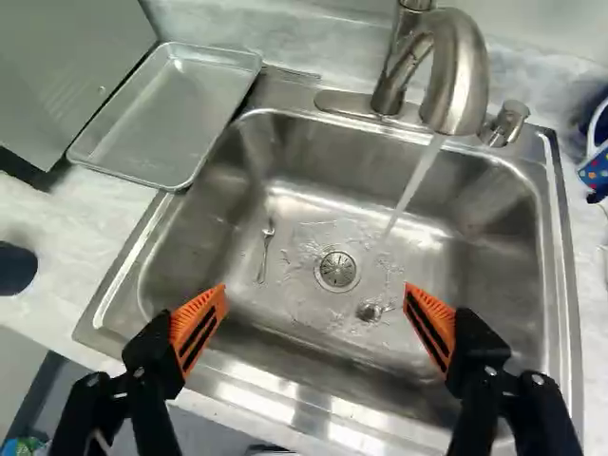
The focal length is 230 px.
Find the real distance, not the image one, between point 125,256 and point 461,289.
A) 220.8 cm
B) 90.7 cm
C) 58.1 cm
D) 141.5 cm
C) 58.1 cm
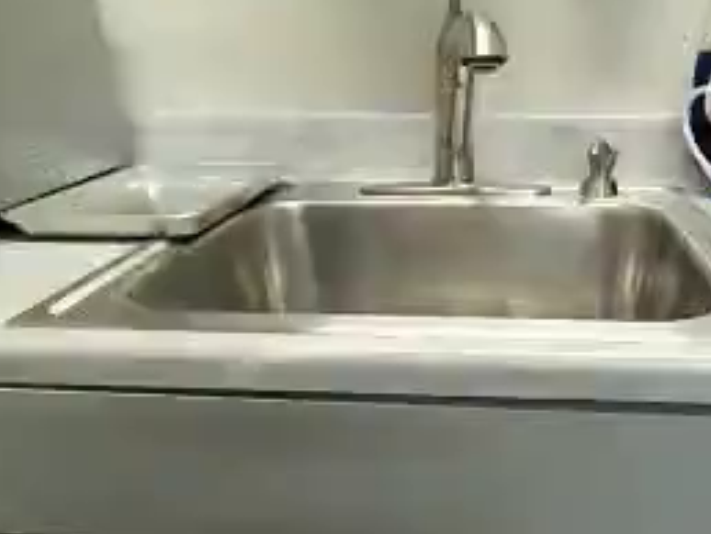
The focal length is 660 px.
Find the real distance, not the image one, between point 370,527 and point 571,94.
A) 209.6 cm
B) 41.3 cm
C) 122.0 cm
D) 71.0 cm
D) 71.0 cm
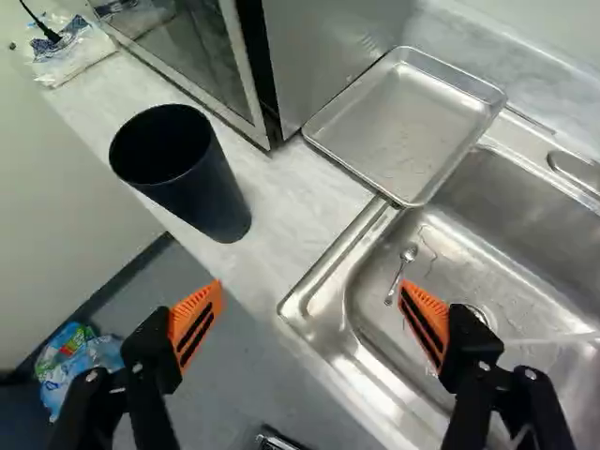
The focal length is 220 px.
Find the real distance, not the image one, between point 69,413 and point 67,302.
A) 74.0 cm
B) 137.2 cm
B) 137.2 cm
